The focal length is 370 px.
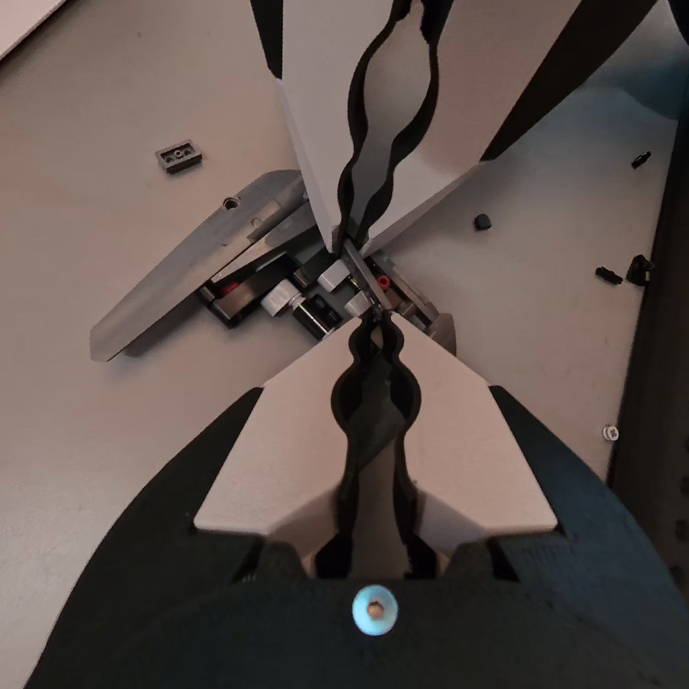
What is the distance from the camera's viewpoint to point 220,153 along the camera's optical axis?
17.3 centimetres

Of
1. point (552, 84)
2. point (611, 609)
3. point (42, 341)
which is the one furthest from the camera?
point (42, 341)

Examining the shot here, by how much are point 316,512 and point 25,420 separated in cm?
12.4

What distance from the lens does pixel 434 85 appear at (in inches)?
3.78

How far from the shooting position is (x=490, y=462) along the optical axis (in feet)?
0.234

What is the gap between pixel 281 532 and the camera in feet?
0.209

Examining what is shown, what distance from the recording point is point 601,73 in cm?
24.9

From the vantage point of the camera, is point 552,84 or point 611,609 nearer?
point 611,609

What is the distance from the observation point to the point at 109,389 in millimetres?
144

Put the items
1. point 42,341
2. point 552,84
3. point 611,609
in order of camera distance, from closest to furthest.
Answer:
point 611,609, point 552,84, point 42,341

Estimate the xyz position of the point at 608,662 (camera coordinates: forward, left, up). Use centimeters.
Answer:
(4.0, -3.2, -3.9)

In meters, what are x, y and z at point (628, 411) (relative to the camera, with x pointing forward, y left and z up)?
(0.188, -0.159, -0.038)

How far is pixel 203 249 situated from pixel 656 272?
258 mm

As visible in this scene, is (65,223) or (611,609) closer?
(611,609)

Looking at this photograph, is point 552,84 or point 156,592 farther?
point 552,84

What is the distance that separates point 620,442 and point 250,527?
0.205 metres

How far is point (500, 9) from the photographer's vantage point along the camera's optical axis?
0.078 metres

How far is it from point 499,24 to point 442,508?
4.05 inches

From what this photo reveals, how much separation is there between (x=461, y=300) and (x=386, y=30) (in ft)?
0.395

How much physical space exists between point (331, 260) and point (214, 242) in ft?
0.152

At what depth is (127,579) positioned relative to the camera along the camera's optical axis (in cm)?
5.9

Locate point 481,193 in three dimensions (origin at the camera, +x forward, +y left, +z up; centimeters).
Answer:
(20.2, -7.8, 8.4)

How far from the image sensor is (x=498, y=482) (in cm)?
6.7
